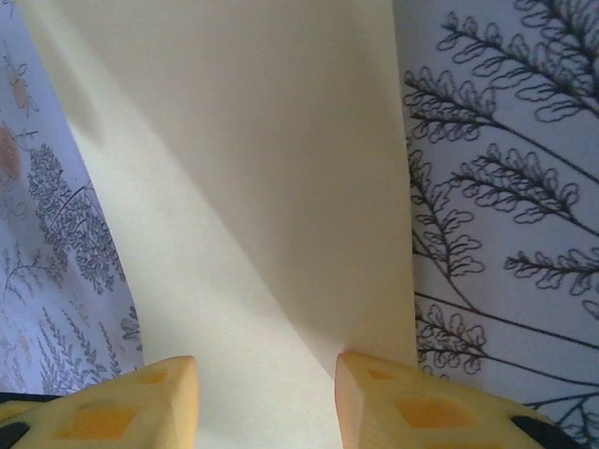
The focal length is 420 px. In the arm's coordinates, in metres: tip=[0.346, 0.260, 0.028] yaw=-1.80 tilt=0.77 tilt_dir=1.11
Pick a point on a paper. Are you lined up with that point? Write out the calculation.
Paper: pixel (238, 175)
Going straight down, the gripper lands at: (300, 351)
Offset right in the picture ≈ -0.017 m
Offset up in the picture ≈ 0.042 m
Picture right, in the arm's axes = (cos(yaw), sin(yaw)) = (cos(-1.80), sin(-1.80)) = (-0.227, -0.974)
Picture up, in the arm's axes = (-sin(yaw), cos(yaw)) = (0.974, -0.227)
Move = offset right · picture right + offset up · picture up = -0.017 · (-0.227, -0.974) + 0.042 · (0.974, -0.227) = (0.045, 0.007) m
Goal = tip + move = (0.346, 0.260) + (0.045, 0.007) = (0.391, 0.267) m
Length of the move = √(0.045² + 0.007²) = 0.046 m
Lined up (within 0.02 m)? 0.046 ≥ 0.02, so no
